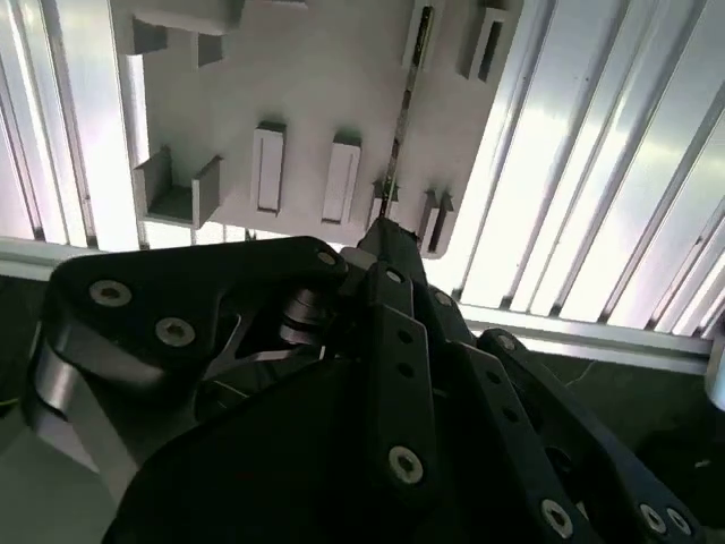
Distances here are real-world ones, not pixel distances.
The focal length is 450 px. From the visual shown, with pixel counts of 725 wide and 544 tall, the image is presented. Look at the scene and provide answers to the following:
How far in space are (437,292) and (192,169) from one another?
222 mm

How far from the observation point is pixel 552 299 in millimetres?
345

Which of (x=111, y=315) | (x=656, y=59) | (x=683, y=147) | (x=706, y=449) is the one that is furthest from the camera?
(x=706, y=449)

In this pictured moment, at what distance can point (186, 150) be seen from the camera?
11.33 inches

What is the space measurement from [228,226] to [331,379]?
0.26 m

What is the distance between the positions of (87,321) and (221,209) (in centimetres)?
25.1

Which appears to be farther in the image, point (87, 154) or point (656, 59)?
point (87, 154)

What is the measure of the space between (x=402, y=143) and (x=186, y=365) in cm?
23.5

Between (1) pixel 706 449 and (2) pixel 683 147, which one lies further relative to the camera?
(1) pixel 706 449

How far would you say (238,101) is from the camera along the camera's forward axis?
0.27 meters

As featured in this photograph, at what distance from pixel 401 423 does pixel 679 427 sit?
1.56 m

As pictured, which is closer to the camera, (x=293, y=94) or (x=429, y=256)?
(x=293, y=94)

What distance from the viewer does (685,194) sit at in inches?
11.64

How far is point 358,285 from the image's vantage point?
125 millimetres

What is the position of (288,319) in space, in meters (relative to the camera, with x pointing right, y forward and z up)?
(-0.018, 0.111, -0.012)

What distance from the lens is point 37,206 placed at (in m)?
0.32

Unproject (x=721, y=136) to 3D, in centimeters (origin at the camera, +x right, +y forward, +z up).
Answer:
(22.4, 27.6, 8.2)

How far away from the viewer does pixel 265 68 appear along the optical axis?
0.26 meters

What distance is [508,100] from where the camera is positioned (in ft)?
0.89

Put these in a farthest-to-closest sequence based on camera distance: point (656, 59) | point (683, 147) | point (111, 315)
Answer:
1. point (683, 147)
2. point (656, 59)
3. point (111, 315)

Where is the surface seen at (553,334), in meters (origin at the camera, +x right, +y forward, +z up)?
(0.158, 0.366, -0.054)

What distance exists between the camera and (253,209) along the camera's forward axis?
0.29 m

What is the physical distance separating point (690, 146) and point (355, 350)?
0.29 metres
